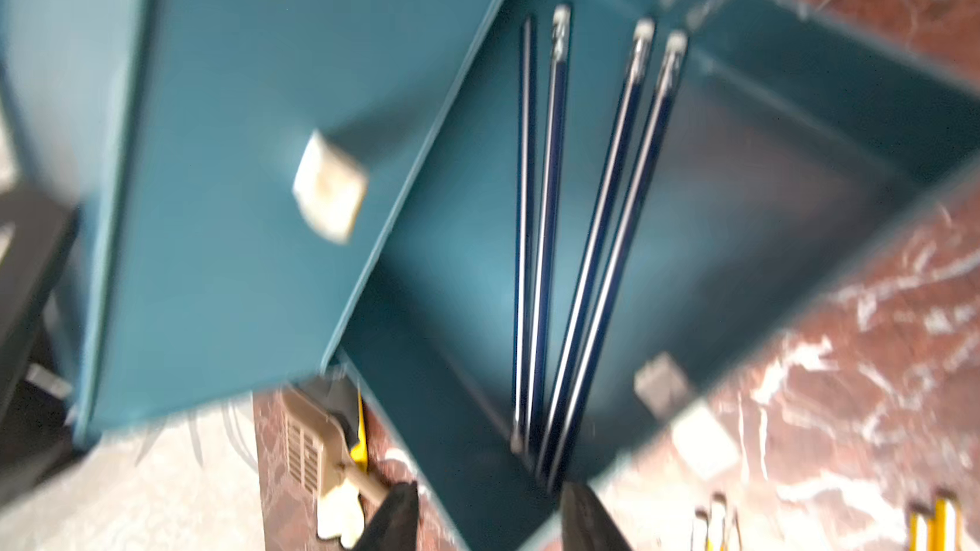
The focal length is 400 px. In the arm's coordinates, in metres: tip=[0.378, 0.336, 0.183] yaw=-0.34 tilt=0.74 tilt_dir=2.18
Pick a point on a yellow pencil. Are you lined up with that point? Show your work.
Yellow pencil: pixel (920, 523)
Where the gripper would land if lowered straight down: (624, 386)
Offset right in the image ≈ 0.106 m
Offset up in the image ≈ -0.055 m
Image right, in the arm's axes = (cos(yaw), sin(yaw)) = (cos(-0.34), sin(-0.34)) = (0.943, -0.333)
Image up, in the arm's axes = (-sin(yaw), cos(yaw)) = (0.333, 0.943)
Move = offset right × image right + offset up × image up = 0.106 × (0.943, -0.333) + (-0.055) × (0.333, 0.943) = (0.082, -0.087) m
New position = tip + move = (0.378, 0.336) + (0.082, -0.087) = (0.460, 0.249) m
Length of the move = √(0.082² + (-0.087)²) = 0.120 m
Lined up (within 0.02 m)? 0.120 ≥ 0.02, so no
